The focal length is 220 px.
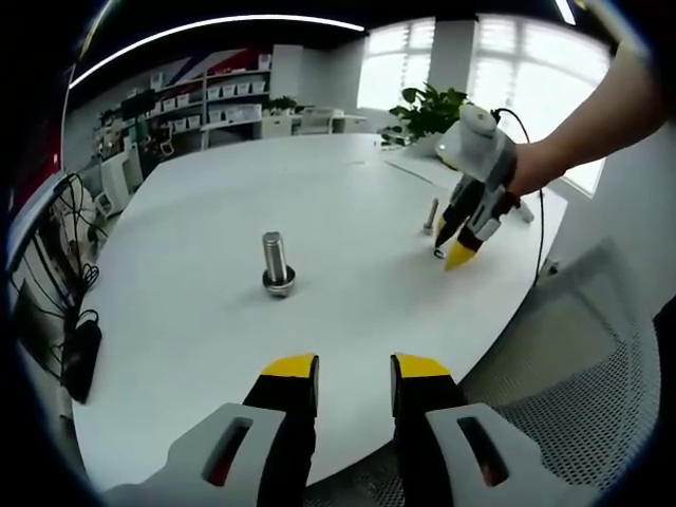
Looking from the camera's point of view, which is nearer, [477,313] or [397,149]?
[477,313]

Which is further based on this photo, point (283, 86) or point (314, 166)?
point (283, 86)

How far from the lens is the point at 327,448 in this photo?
11.9 centimetres

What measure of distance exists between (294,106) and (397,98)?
2.01 m

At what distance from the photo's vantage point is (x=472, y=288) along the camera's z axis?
266mm

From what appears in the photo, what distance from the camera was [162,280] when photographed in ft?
0.72

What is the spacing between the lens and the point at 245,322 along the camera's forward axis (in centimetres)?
19.8

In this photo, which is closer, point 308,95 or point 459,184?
point 459,184

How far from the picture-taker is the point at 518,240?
0.40m

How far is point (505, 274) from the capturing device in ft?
0.98

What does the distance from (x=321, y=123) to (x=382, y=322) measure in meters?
3.25

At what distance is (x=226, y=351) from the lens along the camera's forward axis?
0.17 metres

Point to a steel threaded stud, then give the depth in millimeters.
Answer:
(276,256), 203 millimeters

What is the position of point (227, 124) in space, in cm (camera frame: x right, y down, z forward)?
(-162.8, -176.1, 223.7)

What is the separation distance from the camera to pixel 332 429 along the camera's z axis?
13.2 cm

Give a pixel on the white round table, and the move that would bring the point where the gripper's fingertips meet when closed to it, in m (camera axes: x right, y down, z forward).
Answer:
(211,327), offset (-0.137, 0.020, 0.061)

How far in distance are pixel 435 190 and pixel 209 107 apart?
5.50 m

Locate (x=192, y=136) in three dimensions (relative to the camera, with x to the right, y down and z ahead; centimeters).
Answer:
(-356.5, -272.2, 355.1)

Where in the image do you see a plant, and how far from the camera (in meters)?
(428, 111), 0.774 meters

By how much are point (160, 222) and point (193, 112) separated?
17.703 ft
